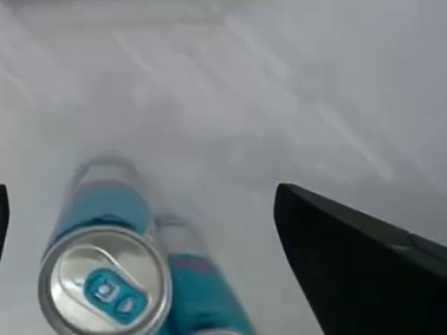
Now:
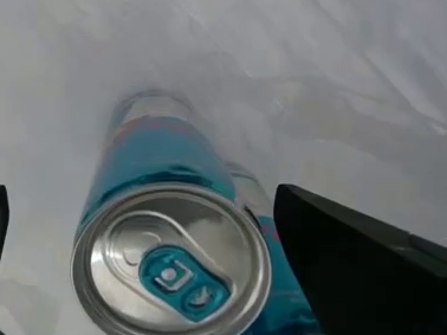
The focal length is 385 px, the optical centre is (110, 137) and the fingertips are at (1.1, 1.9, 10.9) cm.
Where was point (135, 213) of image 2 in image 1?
[80, 247]
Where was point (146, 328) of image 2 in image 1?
[90, 333]
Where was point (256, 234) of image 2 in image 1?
[161, 260]
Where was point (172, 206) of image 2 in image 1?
[104, 241]
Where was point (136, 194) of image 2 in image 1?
[81, 233]
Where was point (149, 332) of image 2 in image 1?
out of view
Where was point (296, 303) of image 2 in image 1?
[201, 311]
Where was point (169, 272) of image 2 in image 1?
[104, 288]
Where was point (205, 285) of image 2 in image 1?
[129, 297]
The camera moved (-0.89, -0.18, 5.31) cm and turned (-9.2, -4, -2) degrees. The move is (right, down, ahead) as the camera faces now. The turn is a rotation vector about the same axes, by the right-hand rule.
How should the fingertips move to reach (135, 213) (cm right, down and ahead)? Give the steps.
Match in image 1: (80, 247)
Lens distortion: small
Corrected for the turn = (80, 247) rotated by (9.2, 4, 2) degrees = (105, 182)
Shift in y = 182 - 213 = -31 px
Pixels from centre = 182 - 137 = 45 px
Depth = (focal length * move down - pixels from centre * move ahead) / shift = (385 * (-0.18) - 45 * 5.31) / (-31) = (-69.3 - 238.95) / (-31) = -308.25 / (-31) = 9.9 cm
Right of the camera = (x - centre x) * depth / focal length = (135 - 110) * 9.9 / 385 = 0.6 cm
Down from the camera = (y - centre y) * depth / focal length = (213 - 137) * 9.9 / 385 = 2.0 cm
From the fingertips = (right, down, depth) - fingertips = (0.6, 2.0, 9.9) - (1.1, 1.9, 10.9) = (-0.5, 0.1, -1.0) cm
Between the fingers? yes
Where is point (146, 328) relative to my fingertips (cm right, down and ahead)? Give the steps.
Match in image 1: (90, 333)
Lens distortion: small
Corrected for the turn = (90, 333) rotated by (9.2, 4, 2) degrees = (112, 260)
Shift in y = 260 - 328 = -68 px
Pixels from centre = 260 - 137 = 123 px
Depth = (focal length * move down - pixels from centre * move ahead) / shift = (385 * (-0.18) - 123 * 5.31) / (-68) = (-69.3 - 653.13) / (-68) = -722.43 / (-68) = 10.6 cm
Right of the camera = (x - centre x) * depth / focal length = (146 - 110) * 10.6 / 385 = 1.0 cm
Down from the camera = (y - centre y) * depth / focal length = (328 - 137) * 10.6 / 385 = 5.3 cm
From the fingertips = (right, down, depth) - fingertips = (1.0, 5.3, 10.6) - (1.1, 1.9, 10.9) = (-0.1, 3.4, -0.3) cm
Between the fingers? no
